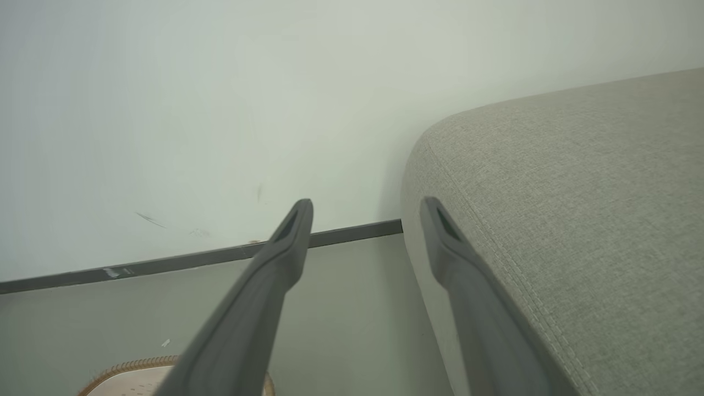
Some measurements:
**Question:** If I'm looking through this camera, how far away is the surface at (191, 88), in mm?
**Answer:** 402

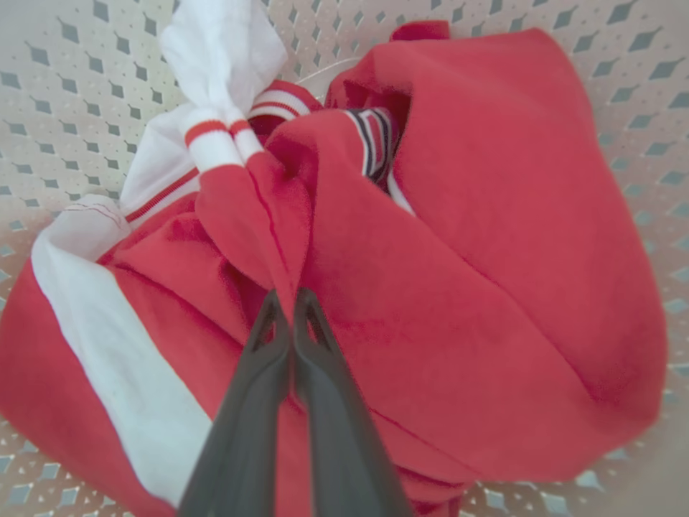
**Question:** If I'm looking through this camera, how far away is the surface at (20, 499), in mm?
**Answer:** 111

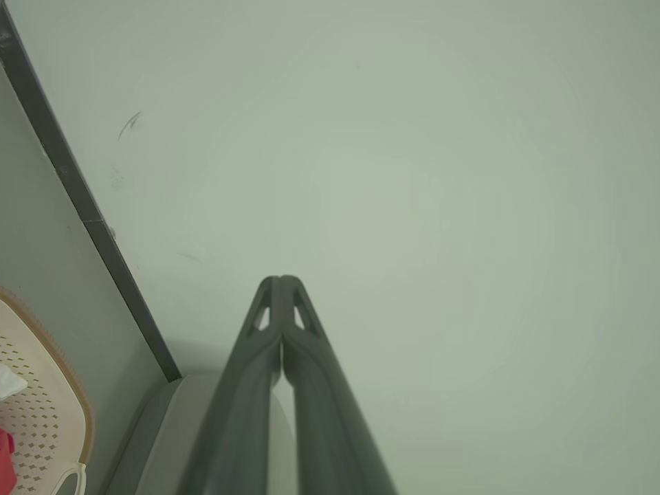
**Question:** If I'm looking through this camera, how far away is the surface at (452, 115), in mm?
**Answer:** 472

